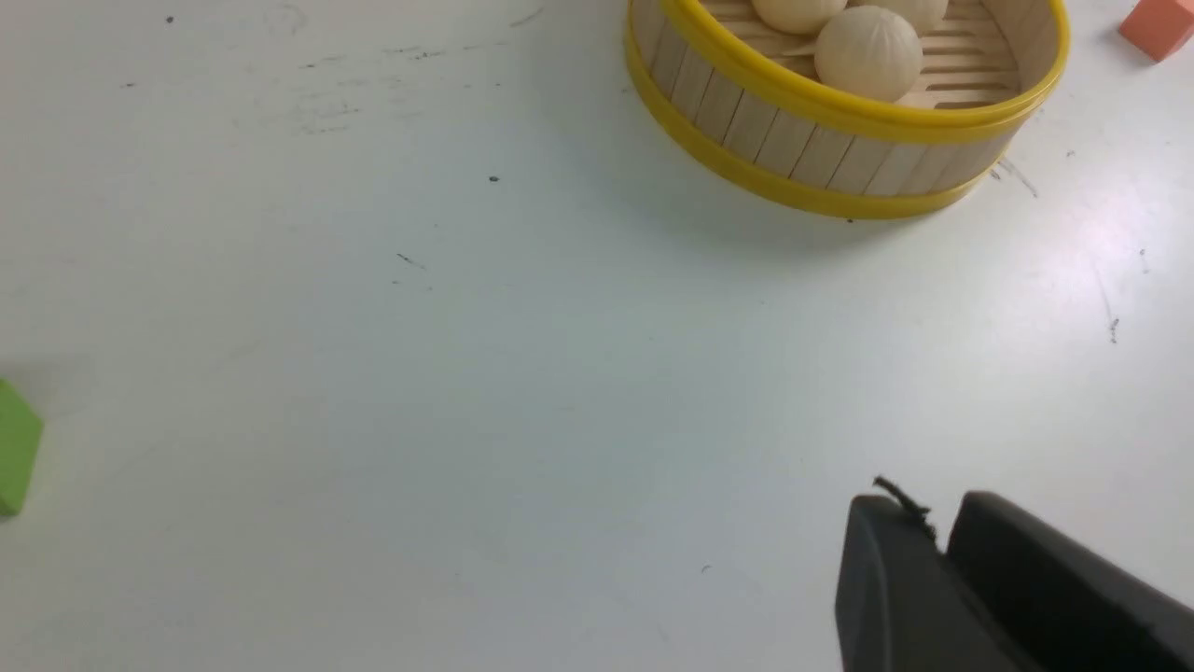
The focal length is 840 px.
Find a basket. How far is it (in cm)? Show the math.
Pixel: (843, 155)
Edge pixels: (648, 109), (1035, 109)
Apparent size = 1035 - 648 = 387 px
Actual size: about 18.4 cm
Distance = focal length * actual size / apparent size = 840 * 18.4 / 387 = 39.9 cm
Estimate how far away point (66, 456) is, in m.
0.290
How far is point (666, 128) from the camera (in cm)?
43.1
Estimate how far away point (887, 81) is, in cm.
40.1
